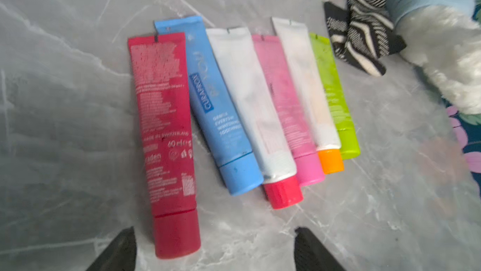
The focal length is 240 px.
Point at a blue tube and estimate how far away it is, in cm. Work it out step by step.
Pixel: (218, 112)
Edge pixels: (176, 19), (244, 192)
Size in pixels = sqrt((244 - 176)^2 + (192 - 19)^2) = 186 px
Real size ≈ 14.6 cm
Depth = focal length * real size / size in pixels = 240 * 14.6 / 186 = 18.8 cm
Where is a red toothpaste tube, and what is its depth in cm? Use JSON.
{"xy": [165, 126], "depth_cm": 16.0}
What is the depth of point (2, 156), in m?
0.13
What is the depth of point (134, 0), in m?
0.20
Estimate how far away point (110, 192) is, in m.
0.15
